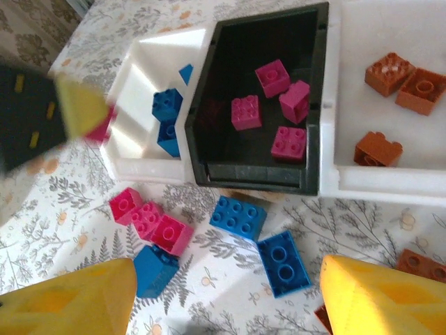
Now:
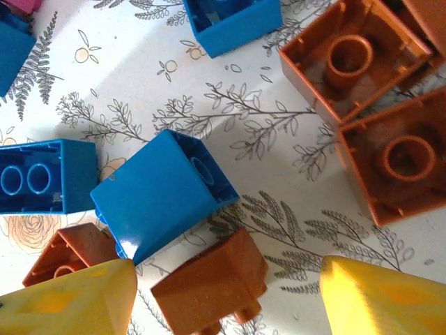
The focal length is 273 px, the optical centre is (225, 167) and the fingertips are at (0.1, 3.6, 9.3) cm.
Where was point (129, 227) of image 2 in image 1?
out of view
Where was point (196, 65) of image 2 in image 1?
[269, 297]
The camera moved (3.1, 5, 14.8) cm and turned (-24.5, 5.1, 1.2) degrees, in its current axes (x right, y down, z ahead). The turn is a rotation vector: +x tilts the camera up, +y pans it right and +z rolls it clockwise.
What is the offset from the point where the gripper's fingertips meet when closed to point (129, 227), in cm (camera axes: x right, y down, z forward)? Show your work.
In image 1: out of view, so can't triangulate
Estimated depth ≈ 9.2 cm
Right of the camera = (x - centre x) · depth / focal length = (129 - 225) · 9.2 / 273 = -3.2 cm
Down from the camera = (y - centre y) · depth / focal length = (227 - 167) · 9.2 / 273 = 2.0 cm
From the fingertips = (right, down, depth) - fingertips = (-3.2, 2.0, 9.2) - (0.1, 3.6, 9.3) = (-3.3, -1.6, -0.1) cm
Would the fingertips close on that exact spot? maybe
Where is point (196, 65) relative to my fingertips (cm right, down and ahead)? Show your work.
In image 1: (269, 297)
Lens distortion: small
Without the rotation = (269, 297) rotated by (24.5, -5.1, -1.2) degrees = (242, 170)
Disparity in y = 170 - 65 = 105 px
Pixels from centre = 170 - 167 = 3 px
Depth = (focal length · move down - pixels from centre · move ahead) / disparity = (273 · 5 - 3 · 14.8) / 105 = (1365 - 44.4) / 105 = 1320.6 / 105 = 12.6 cm
Right of the camera = (x - centre x) · depth / focal length = (196 - 225) · 12.6 / 273 = -1.3 cm
Down from the camera = (y - centre y) · depth / focal length = (65 - 167) · 12.6 / 273 = -4.7 cm
From the fingertips = (right, down, depth) - fingertips = (-1.3, -4.7, 12.6) - (0.1, 3.6, 9.3) = (-1.4, -8.3, 3.3) cm
Would the fingertips close on that exact spot? no
